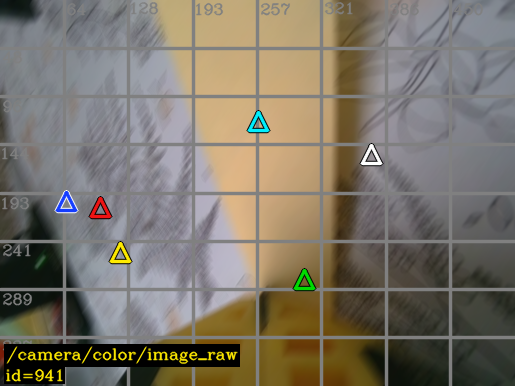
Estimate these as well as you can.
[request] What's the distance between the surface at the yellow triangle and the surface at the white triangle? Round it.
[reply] 17 cm
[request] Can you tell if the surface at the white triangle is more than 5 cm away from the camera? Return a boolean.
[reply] true
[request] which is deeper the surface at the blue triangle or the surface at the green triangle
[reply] the surface at the blue triangle
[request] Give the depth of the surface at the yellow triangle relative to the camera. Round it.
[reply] 19 cm
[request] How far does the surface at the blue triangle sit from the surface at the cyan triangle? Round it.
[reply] 26 cm
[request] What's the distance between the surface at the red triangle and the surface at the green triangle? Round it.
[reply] 17 cm
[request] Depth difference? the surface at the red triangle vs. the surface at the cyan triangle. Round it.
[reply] 12 cm
